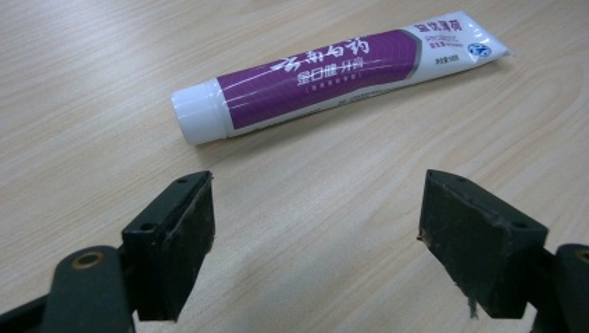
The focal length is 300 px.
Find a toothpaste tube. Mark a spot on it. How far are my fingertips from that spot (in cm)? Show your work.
Where the fingertips would meet: pixel (320, 186), depth ≈ 11.4 cm
Toothpaste tube: pixel (334, 75), depth ≈ 15.0 cm
Ahead = object depth − fingertip depth = 15.0 − 11.4 = 3.6 cm
Right of the fingertips ≈ 1.0 cm
Down from the fingertips ≈ -5.3 cm
Straight-line distance = √(ahead² + right² + down²) = √(3.6² + 1.0² + (-5.3)²) = 6.5 cm
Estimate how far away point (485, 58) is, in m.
0.18
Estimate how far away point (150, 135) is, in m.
0.16
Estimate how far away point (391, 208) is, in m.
0.14
